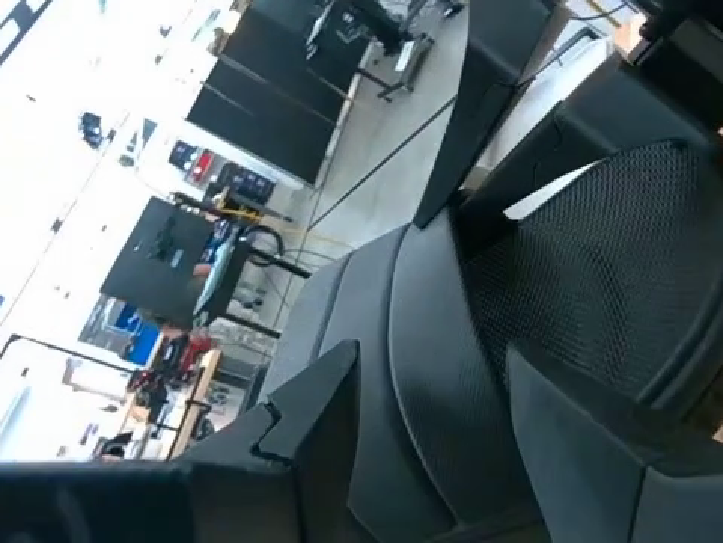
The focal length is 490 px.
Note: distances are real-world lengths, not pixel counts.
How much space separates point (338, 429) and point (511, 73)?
83mm

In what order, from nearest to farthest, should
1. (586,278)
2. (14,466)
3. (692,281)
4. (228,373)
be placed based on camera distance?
(14,466) < (692,281) < (586,278) < (228,373)

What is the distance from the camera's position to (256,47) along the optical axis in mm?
4678

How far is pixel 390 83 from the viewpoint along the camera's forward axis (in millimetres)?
4399

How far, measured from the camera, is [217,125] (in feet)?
15.569

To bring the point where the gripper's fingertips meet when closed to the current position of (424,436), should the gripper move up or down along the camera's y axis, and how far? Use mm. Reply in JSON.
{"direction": "down", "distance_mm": 20}

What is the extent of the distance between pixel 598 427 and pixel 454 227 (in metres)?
0.081

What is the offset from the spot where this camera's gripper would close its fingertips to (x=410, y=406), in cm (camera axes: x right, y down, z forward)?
(-0.4, 1.4, 1.3)

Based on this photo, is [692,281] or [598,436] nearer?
[598,436]

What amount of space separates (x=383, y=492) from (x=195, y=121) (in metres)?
5.032

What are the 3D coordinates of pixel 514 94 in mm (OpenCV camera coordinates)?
(36, -41, 112)

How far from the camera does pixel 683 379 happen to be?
0.095 metres

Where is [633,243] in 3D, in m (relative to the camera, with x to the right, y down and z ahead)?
(0.066, -0.007, 0.114)

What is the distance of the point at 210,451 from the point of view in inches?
2.34

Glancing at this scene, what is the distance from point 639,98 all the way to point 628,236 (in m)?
0.032

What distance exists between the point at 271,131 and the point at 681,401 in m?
5.088

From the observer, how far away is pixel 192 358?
321.1 centimetres

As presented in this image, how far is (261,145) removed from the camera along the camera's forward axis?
4.881 metres

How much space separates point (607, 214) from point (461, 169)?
39mm

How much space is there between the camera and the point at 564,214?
130mm

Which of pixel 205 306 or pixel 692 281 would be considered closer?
pixel 692 281

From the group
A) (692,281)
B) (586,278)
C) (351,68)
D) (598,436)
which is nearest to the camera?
(598,436)

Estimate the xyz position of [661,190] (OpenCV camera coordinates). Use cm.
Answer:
(7.1, -1.9, 11.2)

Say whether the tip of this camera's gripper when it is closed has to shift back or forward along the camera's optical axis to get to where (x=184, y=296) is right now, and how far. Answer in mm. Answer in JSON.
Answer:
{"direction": "forward", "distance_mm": 2933}

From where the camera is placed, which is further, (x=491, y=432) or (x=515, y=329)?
(x=515, y=329)

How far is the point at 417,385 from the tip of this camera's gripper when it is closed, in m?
0.017

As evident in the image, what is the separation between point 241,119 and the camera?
15.746 feet
